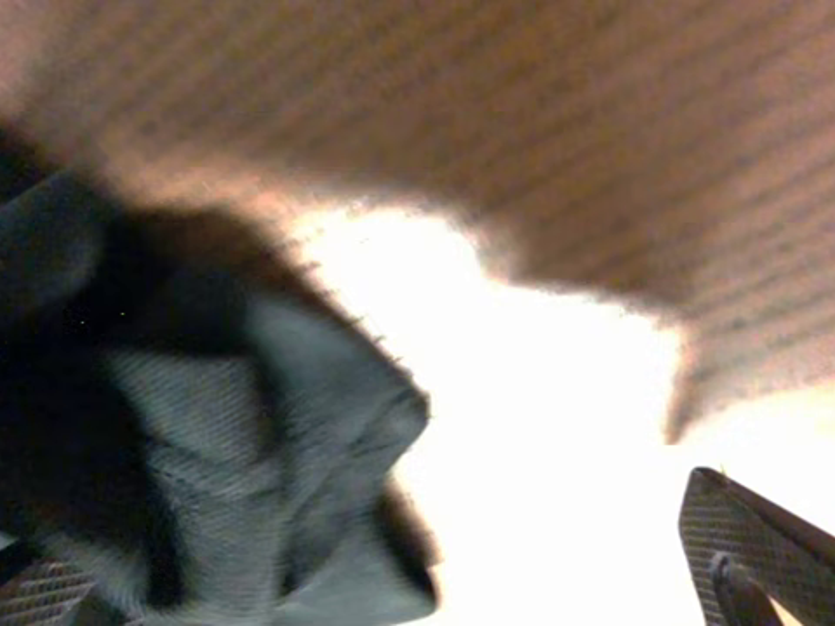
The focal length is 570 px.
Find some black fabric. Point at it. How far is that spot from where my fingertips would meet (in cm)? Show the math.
Where the fingertips would meet: at (418, 517), depth: about 9.5 cm
Black fabric: at (129, 409), depth: about 8.7 cm
Forward = object depth - fingertip depth = 8.7 - 9.5 = -0.8 cm
Right of the fingertips: about -4.5 cm
Down from the fingertips: about -1.9 cm
Straight-line distance = sqrt(forward^2 + right^2 + down^2) = sqrt((-0.8)^2 + (-4.5)^2 + (-1.9)^2) = 4.9 cm
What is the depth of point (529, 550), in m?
0.123
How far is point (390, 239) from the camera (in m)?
0.089
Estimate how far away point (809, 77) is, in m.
0.072
